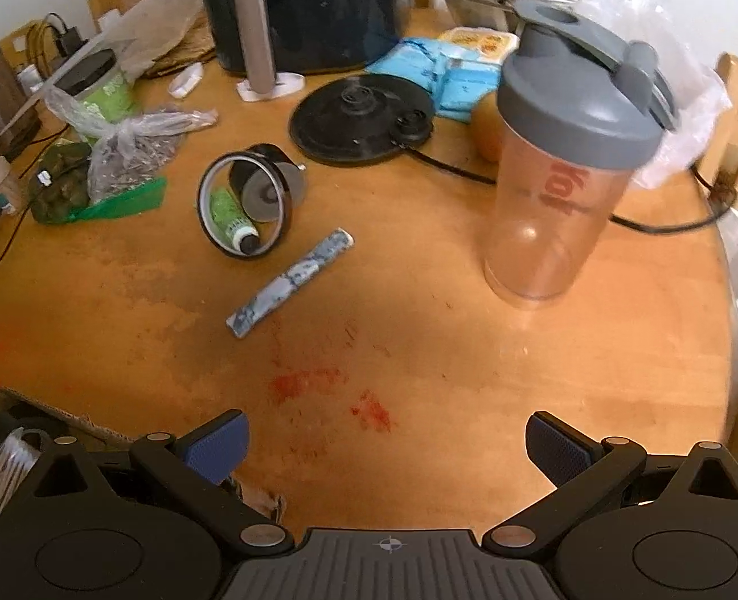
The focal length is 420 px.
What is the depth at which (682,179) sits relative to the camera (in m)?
0.366

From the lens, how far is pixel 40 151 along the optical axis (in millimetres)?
512

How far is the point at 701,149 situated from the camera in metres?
0.274

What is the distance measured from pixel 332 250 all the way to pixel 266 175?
3.21 inches

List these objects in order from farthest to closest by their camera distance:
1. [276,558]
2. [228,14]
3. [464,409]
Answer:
[228,14] → [464,409] → [276,558]

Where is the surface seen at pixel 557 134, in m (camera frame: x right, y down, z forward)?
(0.082, -0.074, 0.166)

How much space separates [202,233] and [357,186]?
149 mm

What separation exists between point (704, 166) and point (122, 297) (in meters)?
0.627

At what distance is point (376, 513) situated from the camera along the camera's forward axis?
0.242m

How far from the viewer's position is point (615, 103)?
0.151 metres

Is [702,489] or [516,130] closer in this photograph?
[702,489]

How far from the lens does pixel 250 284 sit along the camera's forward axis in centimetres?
33.6

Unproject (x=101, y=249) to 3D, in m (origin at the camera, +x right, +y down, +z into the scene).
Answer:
(-0.279, -0.054, 0.381)

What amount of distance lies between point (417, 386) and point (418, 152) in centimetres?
21.7

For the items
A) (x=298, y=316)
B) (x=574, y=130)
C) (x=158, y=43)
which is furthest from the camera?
(x=158, y=43)

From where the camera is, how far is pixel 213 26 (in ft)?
1.491

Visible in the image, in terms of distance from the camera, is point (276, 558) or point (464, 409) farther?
point (464, 409)

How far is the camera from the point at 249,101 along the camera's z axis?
0.479 meters

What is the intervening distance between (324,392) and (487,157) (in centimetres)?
25.6

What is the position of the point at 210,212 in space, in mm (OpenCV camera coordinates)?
(-137, -76, 345)

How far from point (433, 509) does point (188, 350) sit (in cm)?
21.3

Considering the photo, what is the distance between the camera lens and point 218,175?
1.354 ft

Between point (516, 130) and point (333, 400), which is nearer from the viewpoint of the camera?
point (516, 130)
